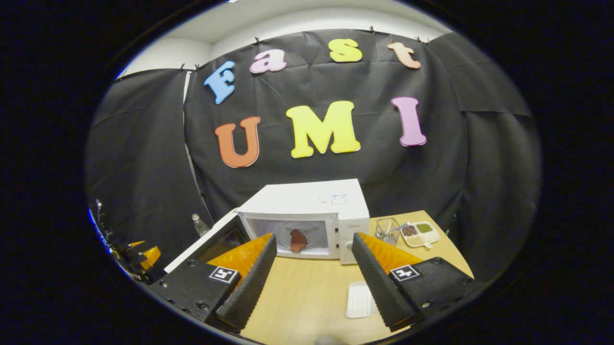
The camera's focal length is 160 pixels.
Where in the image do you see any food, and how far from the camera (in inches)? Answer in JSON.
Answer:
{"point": [297, 239], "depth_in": 22.2}
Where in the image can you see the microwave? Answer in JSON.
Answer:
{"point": [307, 201]}
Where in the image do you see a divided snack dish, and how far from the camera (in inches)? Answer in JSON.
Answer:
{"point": [420, 233], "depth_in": 18.6}
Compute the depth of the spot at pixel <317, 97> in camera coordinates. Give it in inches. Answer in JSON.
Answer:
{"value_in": 28.5}
